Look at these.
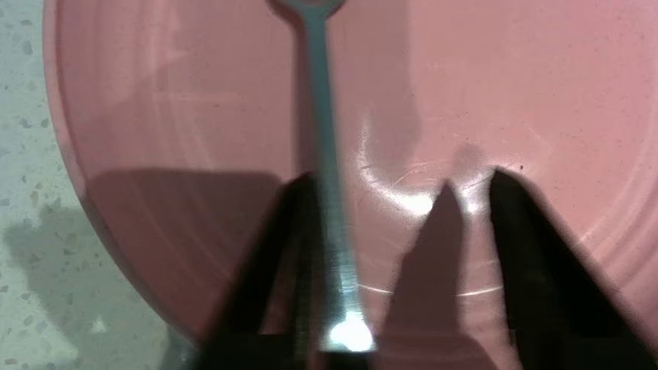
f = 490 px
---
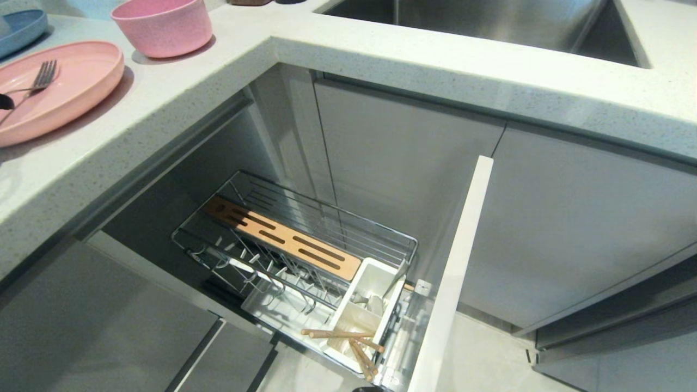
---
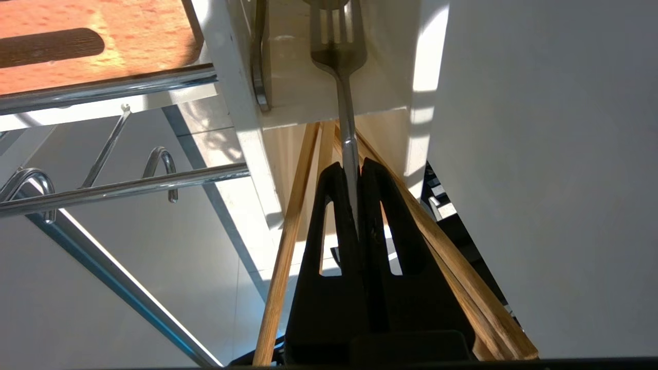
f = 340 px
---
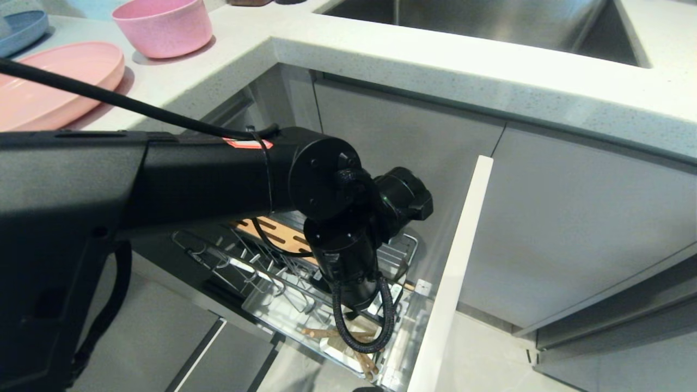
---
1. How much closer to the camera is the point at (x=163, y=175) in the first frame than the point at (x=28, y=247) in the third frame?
7.5 in.
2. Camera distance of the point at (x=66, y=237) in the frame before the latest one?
14.4 in.
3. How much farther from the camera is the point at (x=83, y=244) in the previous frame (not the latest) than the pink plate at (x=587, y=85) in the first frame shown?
9.7 in.
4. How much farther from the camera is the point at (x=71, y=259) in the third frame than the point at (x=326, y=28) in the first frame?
9.0 in.
